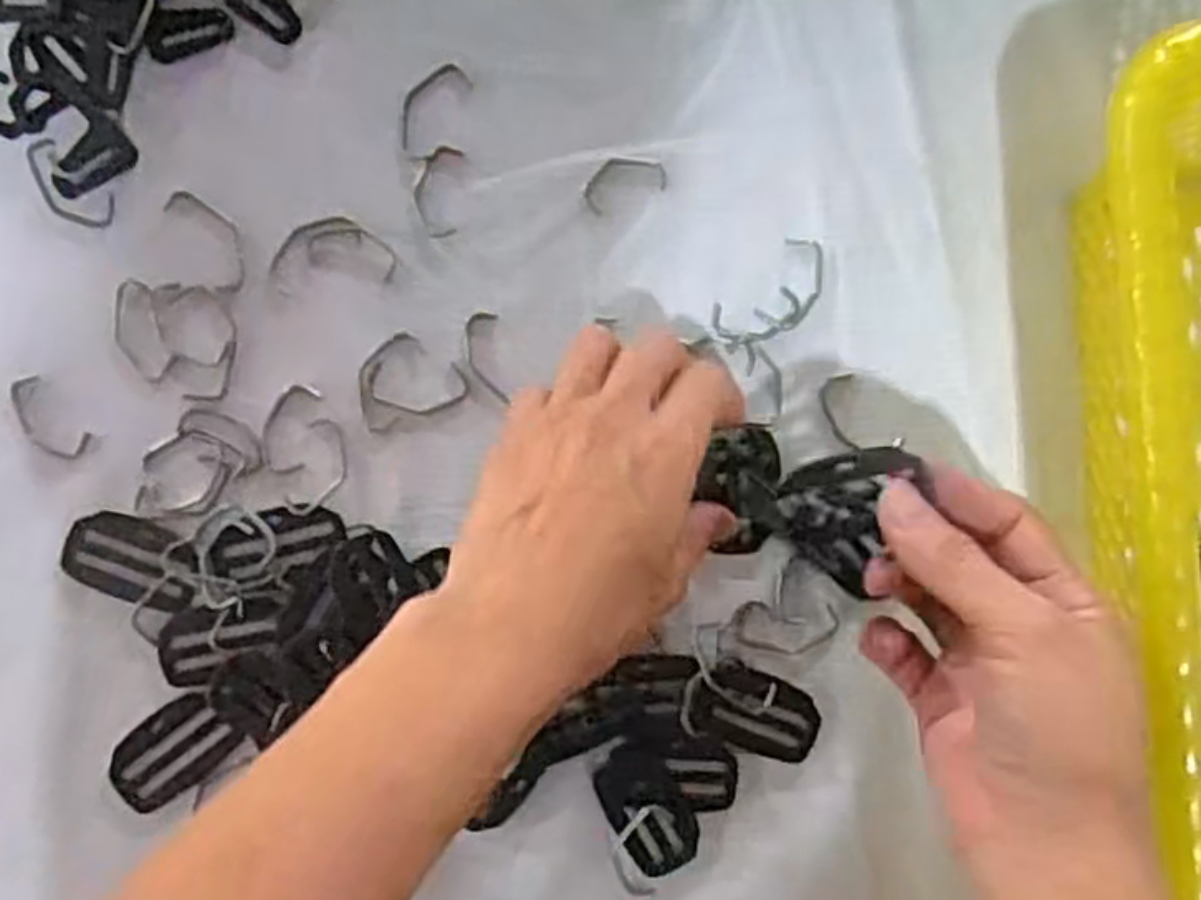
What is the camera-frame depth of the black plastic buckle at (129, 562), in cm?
38.0
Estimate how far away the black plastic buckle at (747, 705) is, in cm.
39.5
